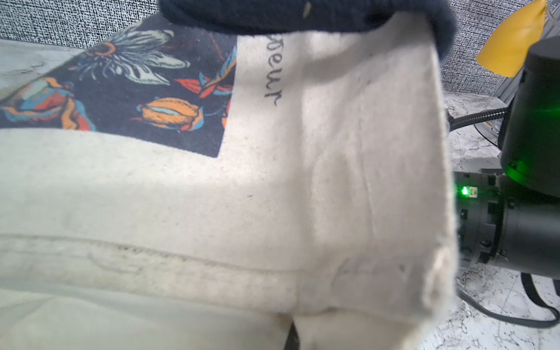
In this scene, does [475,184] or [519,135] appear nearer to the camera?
[519,135]

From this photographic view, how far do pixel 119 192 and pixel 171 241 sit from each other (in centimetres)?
2.7

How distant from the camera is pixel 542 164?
0.112 meters

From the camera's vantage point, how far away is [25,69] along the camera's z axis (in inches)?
15.10

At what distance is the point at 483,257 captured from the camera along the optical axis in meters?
0.144

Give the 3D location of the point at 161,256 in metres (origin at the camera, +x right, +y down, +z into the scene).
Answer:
(-0.041, 0.027, 0.091)

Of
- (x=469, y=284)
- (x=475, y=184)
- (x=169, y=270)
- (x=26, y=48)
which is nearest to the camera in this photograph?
(x=169, y=270)

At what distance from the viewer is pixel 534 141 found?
110 mm

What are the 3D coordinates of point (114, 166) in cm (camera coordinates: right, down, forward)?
(-6.3, -0.3, 10.5)

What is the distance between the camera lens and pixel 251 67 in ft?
0.451

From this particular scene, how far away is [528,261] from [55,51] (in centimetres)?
60.7

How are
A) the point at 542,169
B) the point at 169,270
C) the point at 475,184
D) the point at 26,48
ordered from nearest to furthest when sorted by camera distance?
1. the point at 169,270
2. the point at 542,169
3. the point at 475,184
4. the point at 26,48

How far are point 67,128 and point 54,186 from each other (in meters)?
0.026

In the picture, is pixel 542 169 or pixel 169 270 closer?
pixel 169 270

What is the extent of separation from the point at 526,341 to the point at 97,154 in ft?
1.200

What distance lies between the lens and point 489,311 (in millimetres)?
236

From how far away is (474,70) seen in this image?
629 mm

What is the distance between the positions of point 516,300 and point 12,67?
680 mm

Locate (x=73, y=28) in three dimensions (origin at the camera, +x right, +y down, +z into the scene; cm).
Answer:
(-33.8, -22.5, 46.2)

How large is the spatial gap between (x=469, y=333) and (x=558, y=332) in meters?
0.108

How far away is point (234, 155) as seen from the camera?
0.113 meters

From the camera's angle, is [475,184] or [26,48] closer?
[475,184]

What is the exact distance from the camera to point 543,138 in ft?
0.350
